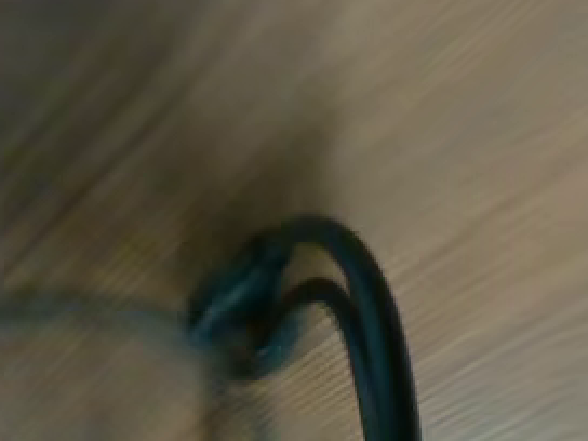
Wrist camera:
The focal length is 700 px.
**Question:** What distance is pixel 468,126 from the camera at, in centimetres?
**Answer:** Pixel 468,126 sits about 16 centimetres away.

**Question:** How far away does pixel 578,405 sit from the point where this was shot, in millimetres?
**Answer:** Looks like 163 millimetres.

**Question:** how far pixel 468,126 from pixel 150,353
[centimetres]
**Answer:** Close to 12 centimetres.

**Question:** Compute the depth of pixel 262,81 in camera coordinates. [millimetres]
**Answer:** Its depth is about 178 millimetres.

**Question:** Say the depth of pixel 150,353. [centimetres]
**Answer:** 22 centimetres from the camera.

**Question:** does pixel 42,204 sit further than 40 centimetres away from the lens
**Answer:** No

